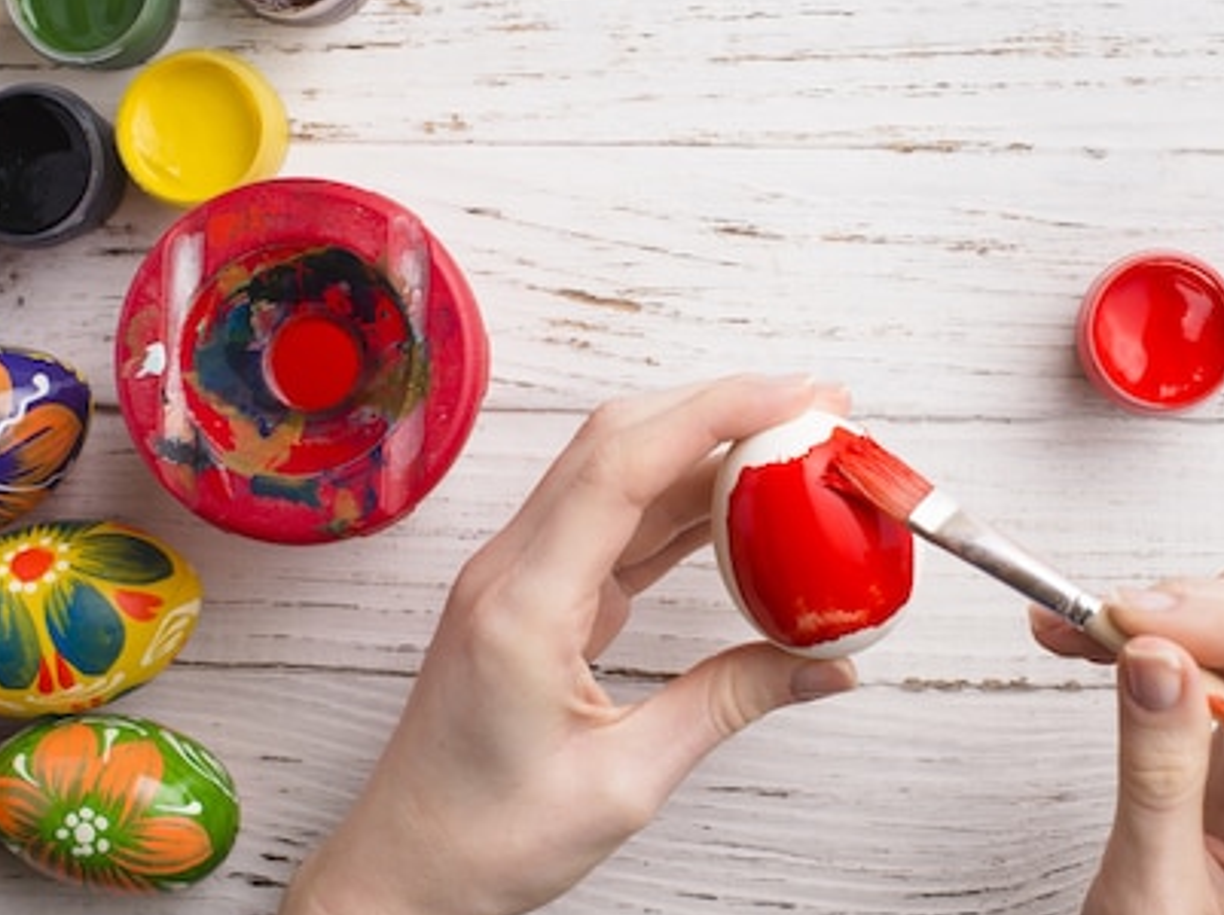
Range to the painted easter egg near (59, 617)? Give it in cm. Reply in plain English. The distance from the camera to the painted easter egg near (59, 617) is 55.3 cm.
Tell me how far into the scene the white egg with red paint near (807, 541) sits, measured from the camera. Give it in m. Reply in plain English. From the lens, the white egg with red paint near (807, 541) is about 0.494 m away.
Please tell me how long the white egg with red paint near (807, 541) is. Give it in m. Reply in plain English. The overall length of the white egg with red paint near (807, 541) works out to 0.049 m.
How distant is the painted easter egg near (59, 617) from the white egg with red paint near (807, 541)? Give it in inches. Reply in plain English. Taking depth into account, the white egg with red paint near (807, 541) and the painted easter egg near (59, 617) are 7.1 in apart.
